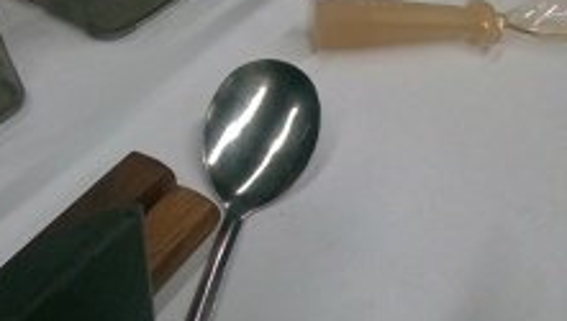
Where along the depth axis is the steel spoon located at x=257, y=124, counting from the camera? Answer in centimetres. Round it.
18 cm

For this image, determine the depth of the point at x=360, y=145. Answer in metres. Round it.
0.19 m

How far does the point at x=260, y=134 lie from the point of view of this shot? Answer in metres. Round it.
0.18 m

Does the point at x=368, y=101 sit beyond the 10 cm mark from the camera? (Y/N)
Y

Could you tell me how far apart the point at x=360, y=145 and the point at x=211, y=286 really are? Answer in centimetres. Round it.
7 cm

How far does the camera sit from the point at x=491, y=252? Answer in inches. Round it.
6 in

